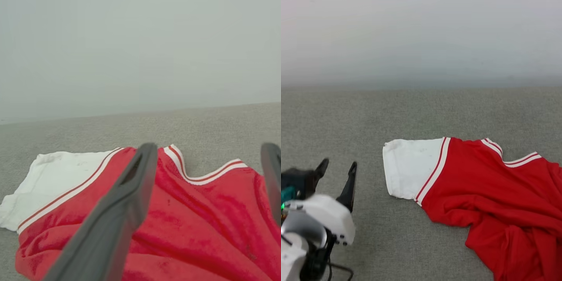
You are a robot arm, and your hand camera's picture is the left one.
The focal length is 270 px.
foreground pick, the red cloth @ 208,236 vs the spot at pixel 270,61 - the red cloth @ 208,236
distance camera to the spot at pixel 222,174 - 282 millimetres
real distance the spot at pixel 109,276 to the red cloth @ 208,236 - 165 millimetres
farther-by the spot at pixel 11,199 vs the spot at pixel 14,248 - 68 millimetres
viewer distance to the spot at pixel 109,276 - 69 millimetres
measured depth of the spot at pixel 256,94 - 589 millimetres
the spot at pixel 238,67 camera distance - 570 millimetres
